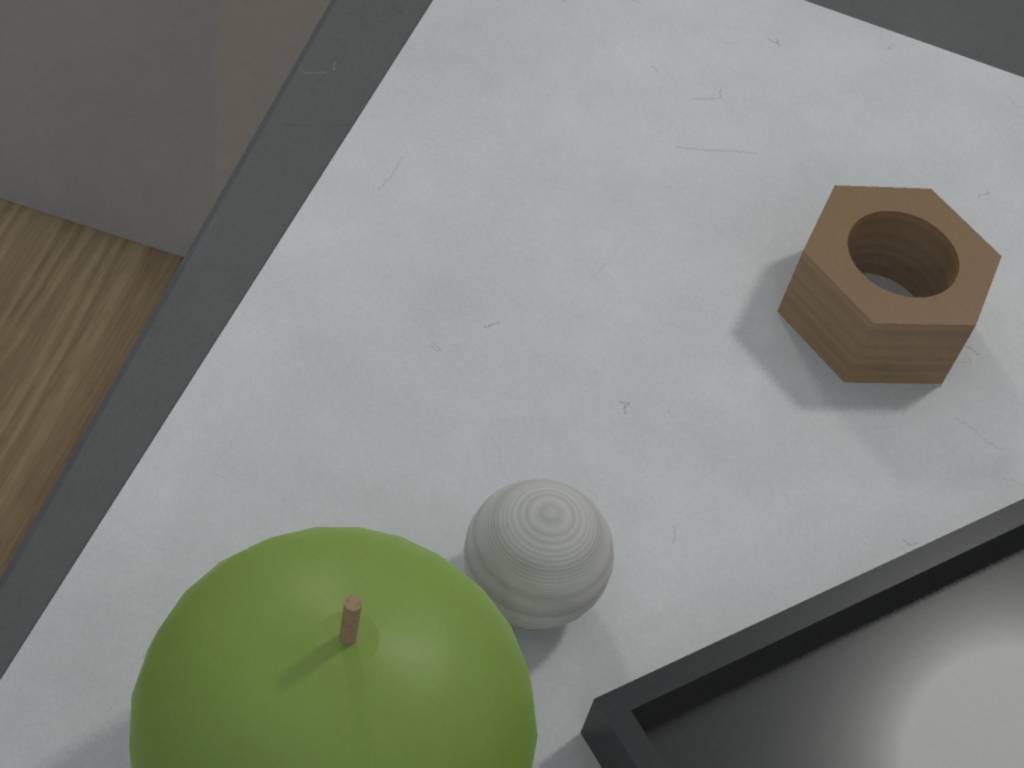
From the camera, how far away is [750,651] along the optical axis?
0.984 ft

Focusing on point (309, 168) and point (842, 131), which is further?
point (842, 131)

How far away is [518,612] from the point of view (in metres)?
0.296

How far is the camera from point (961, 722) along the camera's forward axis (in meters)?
0.309

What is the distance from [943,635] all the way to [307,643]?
0.138m

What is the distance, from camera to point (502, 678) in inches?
9.82

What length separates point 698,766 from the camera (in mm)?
296

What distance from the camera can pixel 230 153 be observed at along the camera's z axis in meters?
1.484

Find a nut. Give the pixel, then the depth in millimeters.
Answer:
(901, 254), 373 millimeters

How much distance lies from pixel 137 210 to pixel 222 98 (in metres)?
0.172

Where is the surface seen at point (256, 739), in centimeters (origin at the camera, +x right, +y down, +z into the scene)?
(-3.5, 4.9, 23.4)

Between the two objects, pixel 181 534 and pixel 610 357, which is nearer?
pixel 181 534

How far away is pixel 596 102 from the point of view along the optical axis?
400mm

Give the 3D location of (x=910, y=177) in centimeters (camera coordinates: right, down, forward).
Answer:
(9.5, -4.9, 40.0)

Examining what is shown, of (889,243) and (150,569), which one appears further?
(889,243)

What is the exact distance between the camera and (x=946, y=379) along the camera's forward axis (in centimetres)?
36.4

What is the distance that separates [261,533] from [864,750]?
11.7cm

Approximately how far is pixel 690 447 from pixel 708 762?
0.231 feet
